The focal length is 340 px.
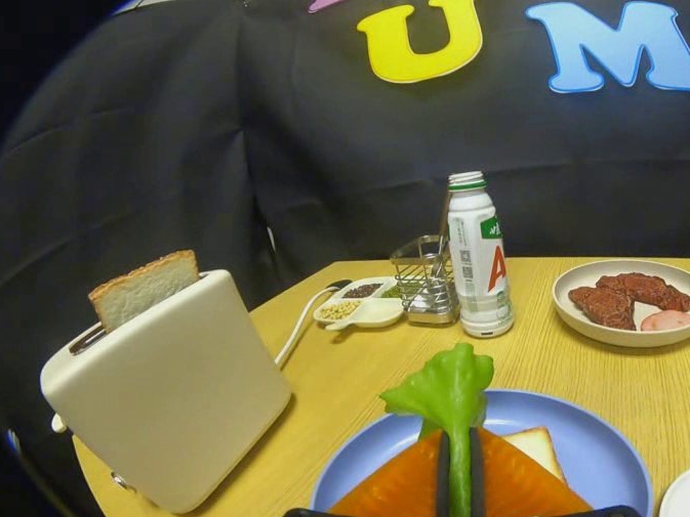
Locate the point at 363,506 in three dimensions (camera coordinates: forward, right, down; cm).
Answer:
(7.4, -0.2, 8.2)

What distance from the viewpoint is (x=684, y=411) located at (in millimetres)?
125

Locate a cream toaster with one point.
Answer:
[169,394]

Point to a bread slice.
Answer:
(146, 289)

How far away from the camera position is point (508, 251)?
643 mm

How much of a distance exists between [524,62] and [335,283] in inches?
25.15

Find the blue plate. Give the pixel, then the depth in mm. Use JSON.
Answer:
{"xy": [601, 456], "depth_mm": 122}

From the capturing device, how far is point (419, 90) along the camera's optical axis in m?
0.654

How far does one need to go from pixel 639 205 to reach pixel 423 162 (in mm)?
461

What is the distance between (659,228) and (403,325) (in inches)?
21.23

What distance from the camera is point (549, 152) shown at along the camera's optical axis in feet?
1.752

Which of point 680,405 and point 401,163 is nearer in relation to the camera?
point 680,405

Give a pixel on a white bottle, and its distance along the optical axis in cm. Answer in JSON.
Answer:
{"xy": [479, 262], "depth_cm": 32.4}

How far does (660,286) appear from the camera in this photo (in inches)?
10.61

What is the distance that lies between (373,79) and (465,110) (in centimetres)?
25.5

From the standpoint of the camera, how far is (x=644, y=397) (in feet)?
0.534

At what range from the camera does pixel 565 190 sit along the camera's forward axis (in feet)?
1.759

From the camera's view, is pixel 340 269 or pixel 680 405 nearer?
pixel 680 405

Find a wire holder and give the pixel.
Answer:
(423, 278)

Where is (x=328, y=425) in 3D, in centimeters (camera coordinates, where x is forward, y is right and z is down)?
(27.4, -2.6, 17.0)

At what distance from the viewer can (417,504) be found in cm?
7.2
